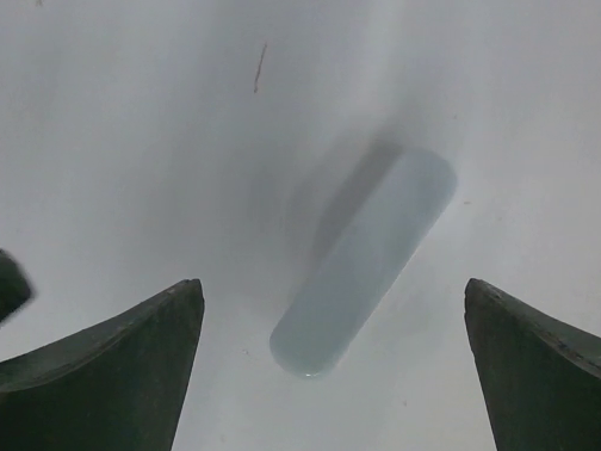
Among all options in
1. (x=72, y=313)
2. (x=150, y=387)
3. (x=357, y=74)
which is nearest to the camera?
(x=150, y=387)

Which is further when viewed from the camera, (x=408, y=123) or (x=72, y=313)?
(x=72, y=313)

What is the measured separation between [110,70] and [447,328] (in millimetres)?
229

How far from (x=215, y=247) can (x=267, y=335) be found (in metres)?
0.054

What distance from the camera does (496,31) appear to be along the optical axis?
0.210 m

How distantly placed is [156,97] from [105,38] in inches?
1.91

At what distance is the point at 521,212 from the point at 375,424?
4.80 inches

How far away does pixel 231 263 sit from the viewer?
245 mm

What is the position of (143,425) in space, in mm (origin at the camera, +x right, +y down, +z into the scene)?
(-36, 45, 107)

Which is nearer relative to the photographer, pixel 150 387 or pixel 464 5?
pixel 150 387

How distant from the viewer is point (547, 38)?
20.3 centimetres

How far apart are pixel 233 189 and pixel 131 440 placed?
16.0 cm

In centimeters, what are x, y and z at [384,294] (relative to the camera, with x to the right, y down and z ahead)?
(4.0, 3.2, 22.1)

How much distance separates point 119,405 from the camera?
0.312 ft

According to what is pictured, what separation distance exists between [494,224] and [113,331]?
16.9 centimetres

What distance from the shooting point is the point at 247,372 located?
0.240 m

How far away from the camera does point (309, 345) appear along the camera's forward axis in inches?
9.07

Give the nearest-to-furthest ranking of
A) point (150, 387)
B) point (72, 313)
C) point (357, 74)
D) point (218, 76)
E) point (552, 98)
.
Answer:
point (150, 387) → point (552, 98) → point (357, 74) → point (218, 76) → point (72, 313)

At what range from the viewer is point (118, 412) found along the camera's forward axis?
0.310 ft

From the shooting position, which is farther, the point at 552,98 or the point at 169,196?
the point at 169,196

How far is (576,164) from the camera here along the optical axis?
0.652 ft

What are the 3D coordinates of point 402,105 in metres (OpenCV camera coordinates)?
(0.049, -0.058, 0.221)

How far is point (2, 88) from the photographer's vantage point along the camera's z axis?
290 millimetres
